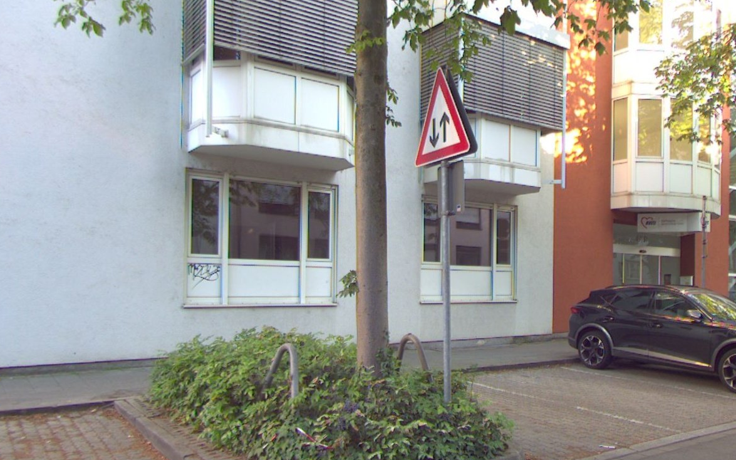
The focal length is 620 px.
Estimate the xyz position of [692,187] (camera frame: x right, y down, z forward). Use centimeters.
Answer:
(877, -112, 1615)

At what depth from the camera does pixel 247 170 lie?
10.7 metres

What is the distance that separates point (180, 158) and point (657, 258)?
15752 millimetres

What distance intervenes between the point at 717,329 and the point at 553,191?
6.71 metres

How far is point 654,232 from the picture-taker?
19.8 m

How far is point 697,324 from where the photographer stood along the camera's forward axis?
937cm

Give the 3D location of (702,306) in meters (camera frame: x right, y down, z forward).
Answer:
(5.31, 1.15, 9.35)

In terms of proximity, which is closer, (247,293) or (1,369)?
(1,369)

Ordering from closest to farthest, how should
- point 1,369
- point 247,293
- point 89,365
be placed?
point 1,369 < point 89,365 < point 247,293

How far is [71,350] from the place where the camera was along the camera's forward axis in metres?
9.10

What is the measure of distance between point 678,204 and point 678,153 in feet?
12.5

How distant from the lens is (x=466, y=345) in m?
12.4

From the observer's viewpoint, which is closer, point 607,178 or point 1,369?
point 1,369

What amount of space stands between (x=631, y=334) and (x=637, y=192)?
678 centimetres

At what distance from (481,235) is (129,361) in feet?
31.2

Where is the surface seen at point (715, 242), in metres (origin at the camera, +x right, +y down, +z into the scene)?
(11.40, 0.37, 19.41)

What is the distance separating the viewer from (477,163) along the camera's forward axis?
39.2ft

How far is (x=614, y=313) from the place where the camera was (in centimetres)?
1056

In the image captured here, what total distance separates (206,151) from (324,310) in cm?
335

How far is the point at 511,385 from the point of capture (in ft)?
28.5

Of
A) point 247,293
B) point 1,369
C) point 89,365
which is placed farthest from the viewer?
point 247,293

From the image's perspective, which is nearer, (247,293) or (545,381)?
(545,381)

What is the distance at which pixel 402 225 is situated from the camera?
12345mm
